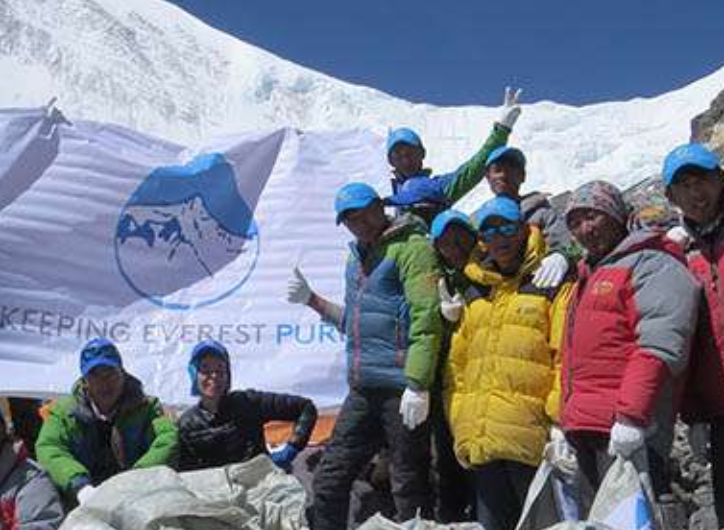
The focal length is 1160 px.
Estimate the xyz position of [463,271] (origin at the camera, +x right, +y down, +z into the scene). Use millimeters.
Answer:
(402, 28, 4636)

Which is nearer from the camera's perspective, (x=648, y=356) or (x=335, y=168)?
(x=648, y=356)

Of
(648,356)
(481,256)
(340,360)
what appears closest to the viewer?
(648,356)

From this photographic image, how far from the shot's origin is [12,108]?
594cm

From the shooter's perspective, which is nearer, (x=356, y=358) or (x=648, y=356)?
(x=648, y=356)

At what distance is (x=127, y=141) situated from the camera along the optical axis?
6043 mm

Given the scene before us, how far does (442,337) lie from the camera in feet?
15.1

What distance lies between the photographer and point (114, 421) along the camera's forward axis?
4281mm

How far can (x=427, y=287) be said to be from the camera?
182 inches

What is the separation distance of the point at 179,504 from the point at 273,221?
10.6 feet

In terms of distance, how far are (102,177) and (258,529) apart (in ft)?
10.7

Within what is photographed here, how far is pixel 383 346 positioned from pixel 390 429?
34 cm

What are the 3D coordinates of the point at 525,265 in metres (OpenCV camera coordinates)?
(0.61, 0.00, 4.41)

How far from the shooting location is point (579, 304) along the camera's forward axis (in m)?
4.00

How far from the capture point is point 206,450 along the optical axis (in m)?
4.59

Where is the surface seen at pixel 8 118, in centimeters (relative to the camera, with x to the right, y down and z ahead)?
(-177, -74, 574)

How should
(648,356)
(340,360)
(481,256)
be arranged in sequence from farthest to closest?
(340,360) → (481,256) → (648,356)

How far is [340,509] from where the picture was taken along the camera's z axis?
4856 mm

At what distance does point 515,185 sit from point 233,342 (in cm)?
158

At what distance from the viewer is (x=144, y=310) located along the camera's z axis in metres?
5.77

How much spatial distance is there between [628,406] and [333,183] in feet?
9.05

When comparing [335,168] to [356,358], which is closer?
[356,358]

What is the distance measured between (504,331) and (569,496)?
65cm
